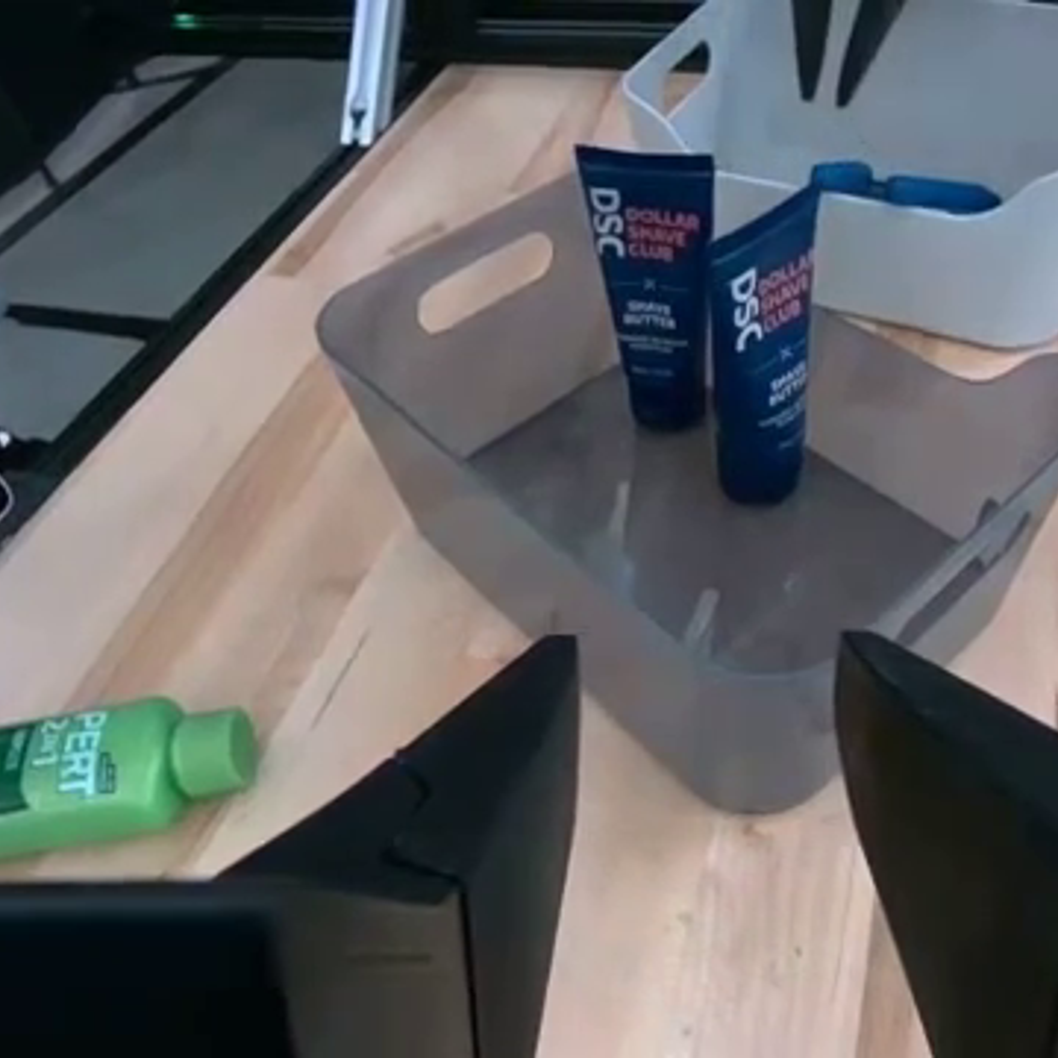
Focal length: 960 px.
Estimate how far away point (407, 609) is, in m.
0.312
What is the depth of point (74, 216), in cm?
224.8
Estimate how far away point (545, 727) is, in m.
0.082
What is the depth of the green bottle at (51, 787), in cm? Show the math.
Physical size ≈ 3.4 cm
Edges: (40, 721), (62, 845)
Apparent size = sqrt((62 - 40)^2 + (845 - 721)^2) = 126 px
Depth = focal length * physical size / apparent size = 960 * 3.4 / 126 = 25.9 cm
